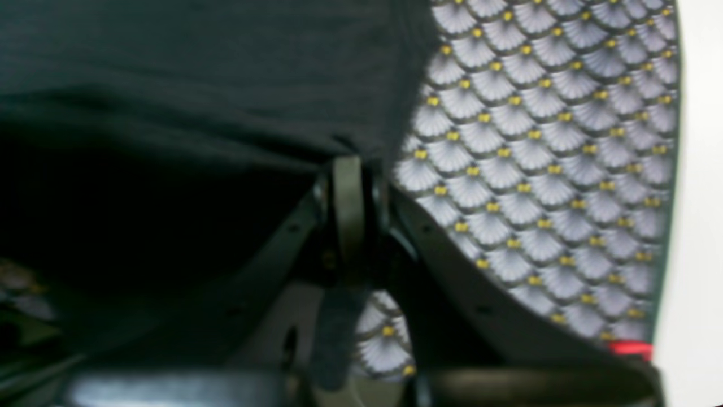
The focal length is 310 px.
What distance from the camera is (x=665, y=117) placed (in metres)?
0.235

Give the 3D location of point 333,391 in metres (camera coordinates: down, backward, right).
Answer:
(0.113, -0.186, -0.018)

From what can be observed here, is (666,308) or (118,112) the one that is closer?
(118,112)

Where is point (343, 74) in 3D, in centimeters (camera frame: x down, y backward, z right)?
(-8.4, -20.1, -1.3)

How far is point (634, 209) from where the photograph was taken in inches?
8.94

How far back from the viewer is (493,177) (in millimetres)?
220

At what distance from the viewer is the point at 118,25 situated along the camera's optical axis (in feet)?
0.598

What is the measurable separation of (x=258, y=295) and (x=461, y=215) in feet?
0.588

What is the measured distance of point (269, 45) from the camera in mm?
196

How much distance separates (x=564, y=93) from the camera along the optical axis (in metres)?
0.230

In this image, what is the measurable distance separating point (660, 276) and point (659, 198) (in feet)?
0.189

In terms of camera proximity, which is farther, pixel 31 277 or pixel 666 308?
pixel 666 308

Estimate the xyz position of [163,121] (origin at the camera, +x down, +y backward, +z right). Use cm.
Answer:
(-4.8, -17.8, -11.5)

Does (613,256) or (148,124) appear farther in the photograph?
(613,256)

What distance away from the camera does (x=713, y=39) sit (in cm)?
24.4

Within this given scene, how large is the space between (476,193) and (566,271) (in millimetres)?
84

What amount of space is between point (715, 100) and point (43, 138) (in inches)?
18.36

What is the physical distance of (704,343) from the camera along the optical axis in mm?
226

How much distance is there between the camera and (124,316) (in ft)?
0.573

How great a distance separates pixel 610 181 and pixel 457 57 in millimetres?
145

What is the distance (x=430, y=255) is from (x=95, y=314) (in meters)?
0.202
